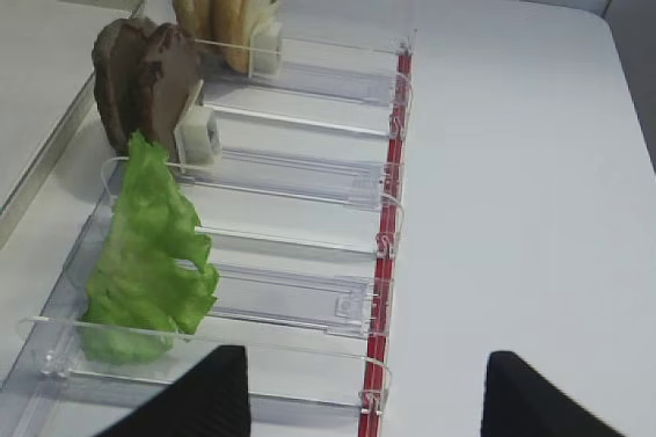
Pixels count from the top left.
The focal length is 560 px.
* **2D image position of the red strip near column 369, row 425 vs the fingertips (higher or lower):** Lower.
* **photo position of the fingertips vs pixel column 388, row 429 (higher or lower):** Higher.
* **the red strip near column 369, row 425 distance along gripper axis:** 13.8 centimetres.
